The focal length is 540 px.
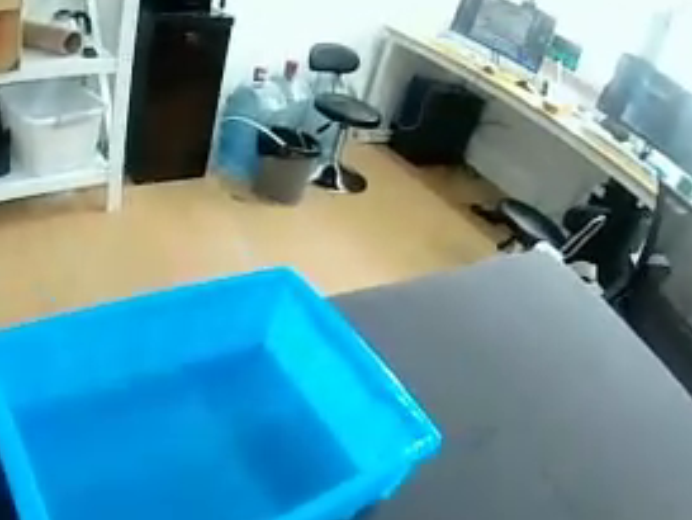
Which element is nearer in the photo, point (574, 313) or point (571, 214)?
point (574, 313)

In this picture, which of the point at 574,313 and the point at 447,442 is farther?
the point at 574,313

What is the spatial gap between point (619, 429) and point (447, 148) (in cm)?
266.9

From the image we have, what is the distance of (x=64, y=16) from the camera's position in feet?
4.820

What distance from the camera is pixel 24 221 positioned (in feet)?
5.063

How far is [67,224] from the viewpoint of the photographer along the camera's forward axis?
1.596 m

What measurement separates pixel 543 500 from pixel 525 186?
2.735 meters

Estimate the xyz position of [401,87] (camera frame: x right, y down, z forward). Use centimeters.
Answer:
(34.6, -95.0, 285.9)

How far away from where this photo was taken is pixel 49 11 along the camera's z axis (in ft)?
5.102

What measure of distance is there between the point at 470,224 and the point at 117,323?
2452 mm

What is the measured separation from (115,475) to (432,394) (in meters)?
0.264

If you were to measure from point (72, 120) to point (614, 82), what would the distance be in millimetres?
2427

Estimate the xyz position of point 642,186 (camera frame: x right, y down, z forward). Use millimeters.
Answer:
(1234, -340, 1937)

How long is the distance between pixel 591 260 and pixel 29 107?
2.083 m

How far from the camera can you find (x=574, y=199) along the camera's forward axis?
269.5cm

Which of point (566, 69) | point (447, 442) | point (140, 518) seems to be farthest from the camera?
point (566, 69)

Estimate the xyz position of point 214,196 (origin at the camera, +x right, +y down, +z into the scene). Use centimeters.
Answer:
(-50.0, -25.1, 201.8)

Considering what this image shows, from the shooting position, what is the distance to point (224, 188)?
2093 millimetres

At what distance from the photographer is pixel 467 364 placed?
486mm

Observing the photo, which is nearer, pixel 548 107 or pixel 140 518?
pixel 140 518

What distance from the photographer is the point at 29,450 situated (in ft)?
0.845

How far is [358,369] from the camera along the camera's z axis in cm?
33.9

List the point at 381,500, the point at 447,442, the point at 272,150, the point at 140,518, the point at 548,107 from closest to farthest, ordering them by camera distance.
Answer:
the point at 140,518 → the point at 381,500 → the point at 447,442 → the point at 272,150 → the point at 548,107
